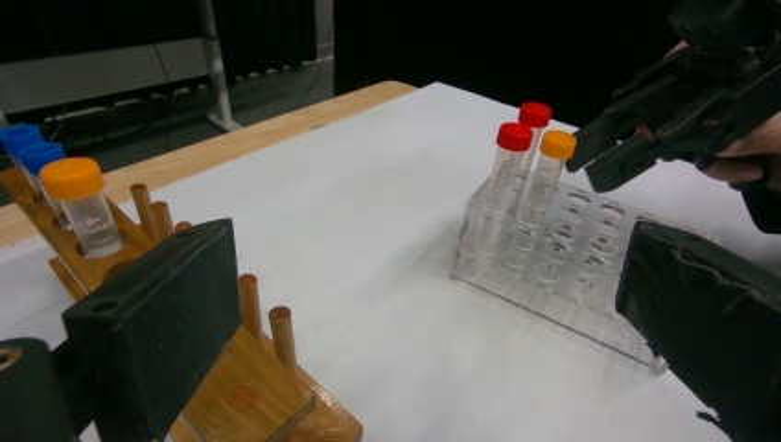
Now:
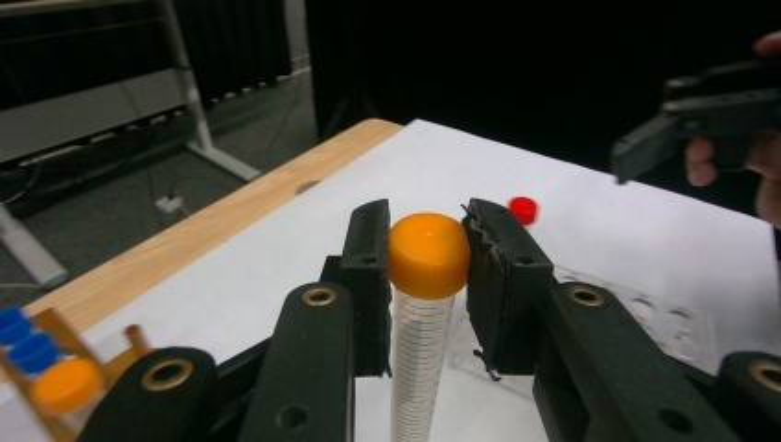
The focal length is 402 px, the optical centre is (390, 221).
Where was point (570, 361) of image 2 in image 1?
on the gripper
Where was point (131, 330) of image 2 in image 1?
[135, 187]
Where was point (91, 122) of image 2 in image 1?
[116, 81]
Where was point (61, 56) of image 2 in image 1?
[95, 16]
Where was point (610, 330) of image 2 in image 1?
on the gripper
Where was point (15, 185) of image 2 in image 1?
hidden
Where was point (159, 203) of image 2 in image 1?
hidden
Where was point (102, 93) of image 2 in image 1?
[130, 53]
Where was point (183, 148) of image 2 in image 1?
[202, 118]
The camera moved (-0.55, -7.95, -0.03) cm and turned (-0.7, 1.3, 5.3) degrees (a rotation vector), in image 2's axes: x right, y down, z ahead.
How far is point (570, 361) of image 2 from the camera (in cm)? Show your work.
In image 1: it moves with the camera, so can't triangulate
Depth ≈ 6.1 cm
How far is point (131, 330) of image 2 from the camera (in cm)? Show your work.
In image 1: (135, 187)
Lens distortion: small
With the camera's turn undone = (135, 187) rotated by (0.7, -1.3, -5.3) degrees = (120, 206)
Disparity in y = 206 - 330 = -124 px
Pixels from centre = 206 - 221 = -15 px
Depth = (focal length * move down - pixels from centre * move ahead) / disparity = (402 * (-7.95) - (-15) * (-0.03)) / (-124) = (-3195.9 - 0.45) / (-124) = -3196.35 / (-124) = 25.8 cm
